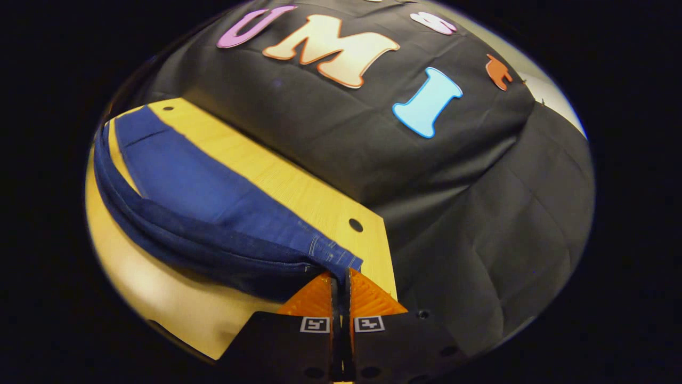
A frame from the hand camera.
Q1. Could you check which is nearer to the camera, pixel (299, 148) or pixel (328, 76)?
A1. Pixel (328, 76), I think.

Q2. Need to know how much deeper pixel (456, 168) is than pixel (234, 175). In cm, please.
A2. Just about 25.1 cm.

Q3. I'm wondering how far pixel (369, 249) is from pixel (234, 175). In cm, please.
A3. Best guess: 41.9 cm.

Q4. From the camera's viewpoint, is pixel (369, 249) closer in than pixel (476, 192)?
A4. yes

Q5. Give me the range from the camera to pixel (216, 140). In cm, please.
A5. Depth: 40.2 cm.

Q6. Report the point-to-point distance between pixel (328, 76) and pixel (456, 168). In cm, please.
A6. Somewhere around 60.7 cm.

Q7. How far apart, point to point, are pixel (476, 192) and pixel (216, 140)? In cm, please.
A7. About 105.3 cm apart.

